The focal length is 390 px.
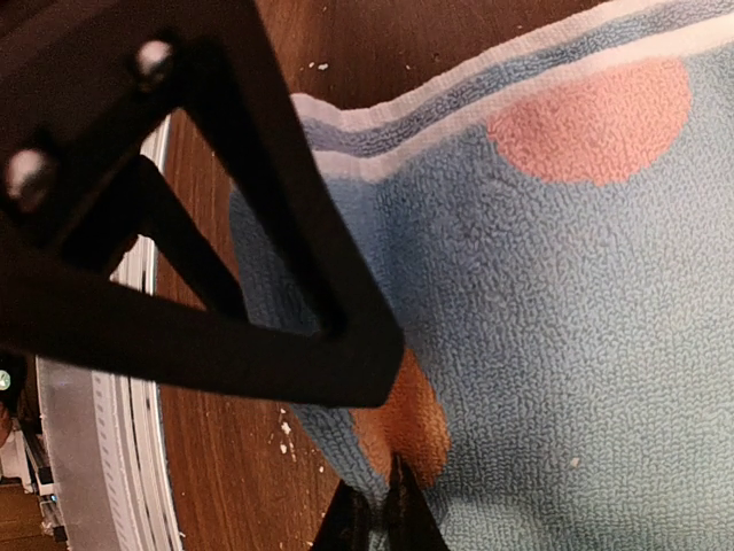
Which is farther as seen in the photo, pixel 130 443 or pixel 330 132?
pixel 130 443

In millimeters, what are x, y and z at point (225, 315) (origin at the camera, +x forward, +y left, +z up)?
(102, 41, -12)

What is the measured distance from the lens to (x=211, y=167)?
165 mm

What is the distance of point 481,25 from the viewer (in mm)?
96

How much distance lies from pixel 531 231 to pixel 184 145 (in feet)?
0.601

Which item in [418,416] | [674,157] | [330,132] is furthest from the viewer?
[330,132]

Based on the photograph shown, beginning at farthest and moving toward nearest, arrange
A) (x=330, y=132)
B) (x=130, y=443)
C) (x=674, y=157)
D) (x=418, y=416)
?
1. (x=130, y=443)
2. (x=330, y=132)
3. (x=418, y=416)
4. (x=674, y=157)

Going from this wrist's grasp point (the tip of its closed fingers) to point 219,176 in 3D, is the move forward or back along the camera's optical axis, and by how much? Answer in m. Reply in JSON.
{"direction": "forward", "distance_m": 0.068}

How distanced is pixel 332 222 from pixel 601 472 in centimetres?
7.1

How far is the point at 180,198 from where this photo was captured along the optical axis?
18.1 cm

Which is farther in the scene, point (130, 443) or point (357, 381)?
point (130, 443)

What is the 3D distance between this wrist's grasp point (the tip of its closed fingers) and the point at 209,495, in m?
0.110

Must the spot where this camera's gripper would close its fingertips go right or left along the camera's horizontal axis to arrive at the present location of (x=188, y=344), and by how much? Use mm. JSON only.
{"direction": "left", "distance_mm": 24}

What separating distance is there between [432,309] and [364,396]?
0.099 feet

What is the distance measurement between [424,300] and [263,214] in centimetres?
4.4

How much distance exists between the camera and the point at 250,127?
0.054 m

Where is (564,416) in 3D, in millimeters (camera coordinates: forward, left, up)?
(67, -38, -28)

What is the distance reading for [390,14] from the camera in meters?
0.115

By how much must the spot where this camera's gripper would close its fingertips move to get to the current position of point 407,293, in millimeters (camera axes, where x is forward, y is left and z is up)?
(1, -7, 50)

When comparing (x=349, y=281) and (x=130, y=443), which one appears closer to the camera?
(x=349, y=281)

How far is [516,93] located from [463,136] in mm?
17

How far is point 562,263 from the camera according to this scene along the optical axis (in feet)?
0.235

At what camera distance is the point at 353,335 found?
66mm

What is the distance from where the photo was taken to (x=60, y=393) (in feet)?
1.133

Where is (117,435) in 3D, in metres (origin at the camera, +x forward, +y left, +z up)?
(0.214, 0.177, -0.113)

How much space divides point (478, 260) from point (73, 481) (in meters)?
0.520

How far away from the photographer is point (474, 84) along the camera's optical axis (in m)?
0.091
